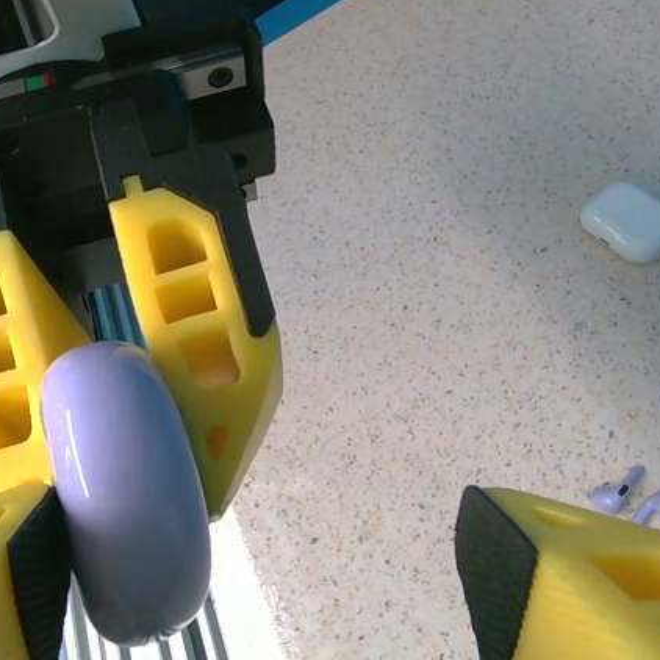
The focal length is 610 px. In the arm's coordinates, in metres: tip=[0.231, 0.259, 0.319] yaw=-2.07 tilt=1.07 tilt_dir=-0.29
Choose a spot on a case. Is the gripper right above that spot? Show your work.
Case: pixel (124, 504)
Going straight down, the gripper lands at: (474, 637)
Offset right in the picture: about -0.015 m
Offset up in the picture: about 0.000 m
Picture right, in the arm's axes = (cos(yaw), sin(yaw)) = (cos(-2.07), sin(-2.07)) = (-0.479, -0.878)
Picture up, in the arm's axes = (-sin(yaw), cos(yaw)) = (0.878, -0.479)
Move = offset right * picture right + offset up * picture up = -0.015 * (-0.479, -0.878) + 0.000 * (0.878, -0.479) = (0.007, 0.013) m
New position = tip + move = (0.231, 0.259) + (0.007, 0.013) = (0.238, 0.272) m
Length of the move = sqrt(0.007^2 + 0.013^2) = 0.015 m
Lined up (within 0.02 m)? 0.015 < 0.02, so yes
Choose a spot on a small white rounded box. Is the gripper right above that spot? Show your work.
Small white rounded box: pixel (637, 219)
Going straight down, the gripper lands at: (474, 637)
Offset right in the picture: about 0.150 m
Offset up in the picture: about 0.233 m
Picture right, in the arm's axes = (cos(yaw), sin(yaw)) = (cos(-2.07), sin(-2.07)) = (-0.479, -0.878)
Picture up, in the arm's axes = (-sin(yaw), cos(yaw)) = (0.878, -0.479)
Move = offset right * picture right + offset up * picture up = 0.150 * (-0.479, -0.878) + 0.233 * (0.878, -0.479) = (0.133, -0.243) m
New position = tip + move = (0.231, 0.259) + (0.133, -0.243) = (0.364, 0.016) m
Length of the move = sqrt(0.133^2 + (-0.243)^2) = 0.277 m
Lined up (within 0.02 m)? 0.277 >= 0.02, so no
